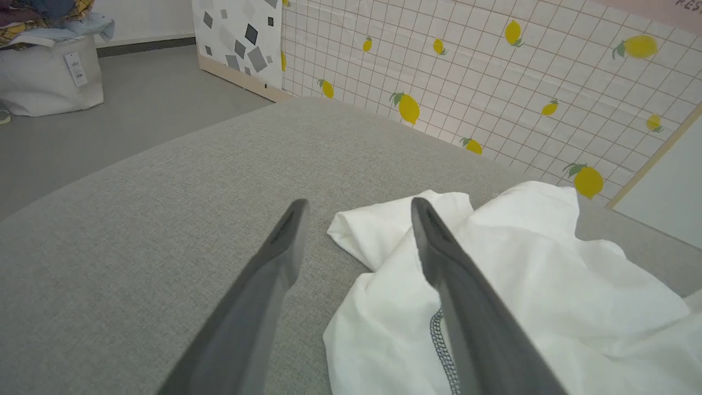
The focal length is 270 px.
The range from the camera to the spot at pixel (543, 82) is 28.6 inches.
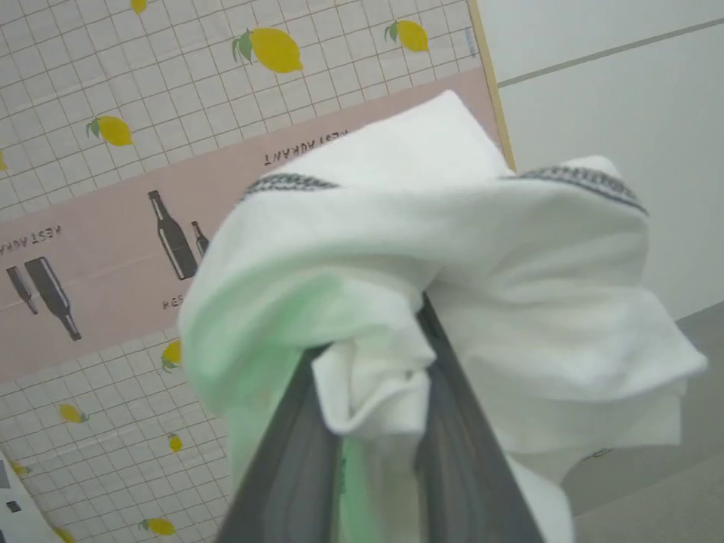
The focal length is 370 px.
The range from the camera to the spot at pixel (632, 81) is 34.6 inches.
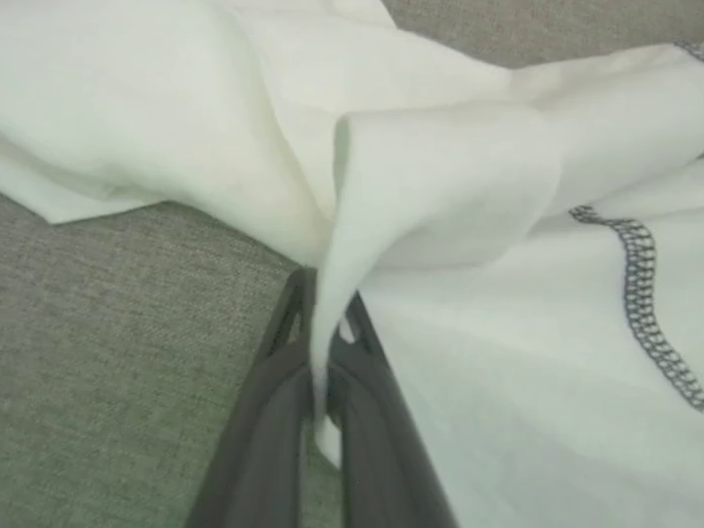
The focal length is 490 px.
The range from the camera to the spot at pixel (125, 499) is 3.7 inches.
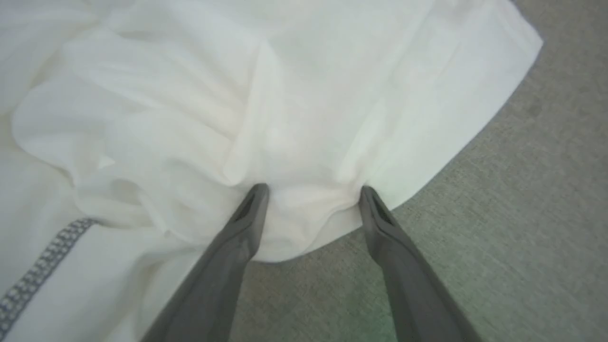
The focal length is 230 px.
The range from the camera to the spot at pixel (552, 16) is 4.8 inches.
